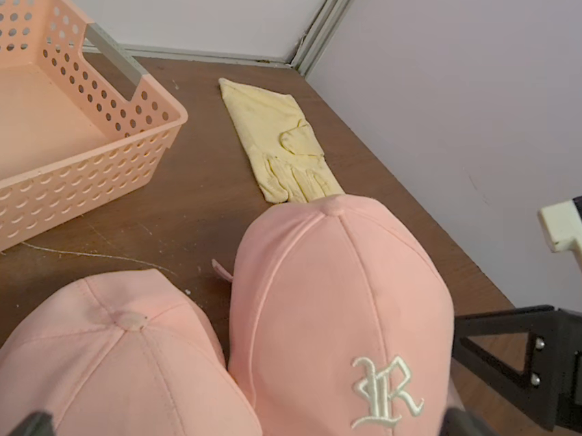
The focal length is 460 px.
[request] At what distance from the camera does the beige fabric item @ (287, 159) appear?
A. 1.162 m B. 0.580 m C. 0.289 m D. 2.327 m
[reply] B.
